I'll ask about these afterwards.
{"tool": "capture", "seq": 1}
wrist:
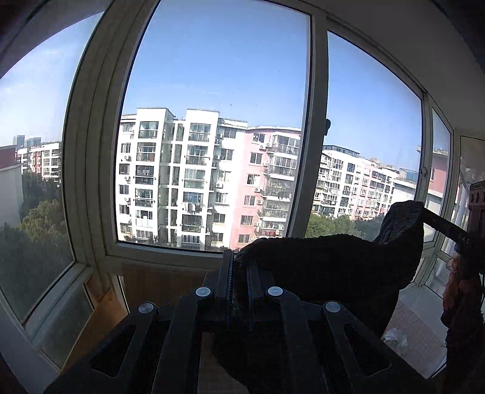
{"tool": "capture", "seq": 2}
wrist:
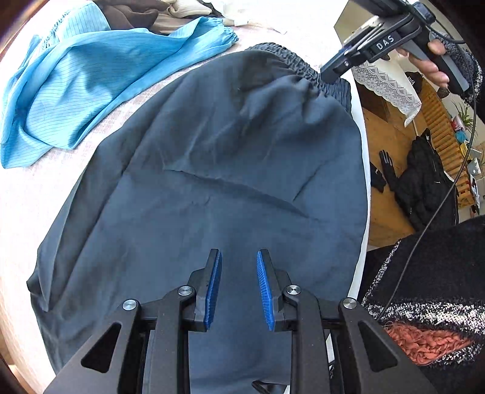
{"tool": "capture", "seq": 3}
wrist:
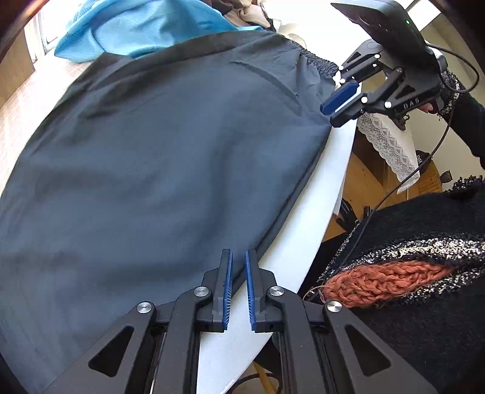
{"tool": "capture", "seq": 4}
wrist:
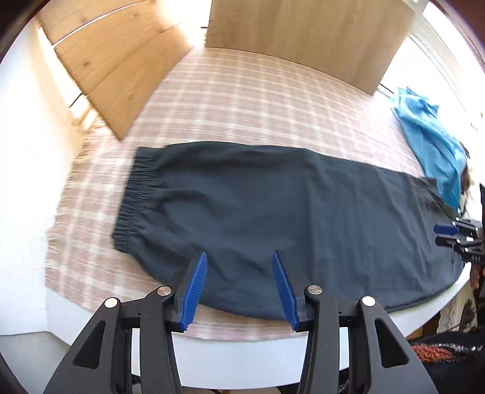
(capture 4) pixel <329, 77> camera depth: 42.9 centimeters
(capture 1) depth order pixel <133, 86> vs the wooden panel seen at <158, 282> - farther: The wooden panel seen at <158, 282>
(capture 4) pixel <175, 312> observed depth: 6.5 centimeters
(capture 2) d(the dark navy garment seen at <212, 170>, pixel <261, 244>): 7.3 centimeters
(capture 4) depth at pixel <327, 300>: 6.5 centimeters
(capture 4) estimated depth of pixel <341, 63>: 38.7 centimeters
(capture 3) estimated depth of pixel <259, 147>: 20.7 centimeters
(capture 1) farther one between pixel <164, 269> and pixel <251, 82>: Pixel <164, 269>
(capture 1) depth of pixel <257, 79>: 47.7 centimeters
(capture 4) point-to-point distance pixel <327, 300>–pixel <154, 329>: 7.0 centimeters
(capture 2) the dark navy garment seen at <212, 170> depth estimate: 15.5 centimeters
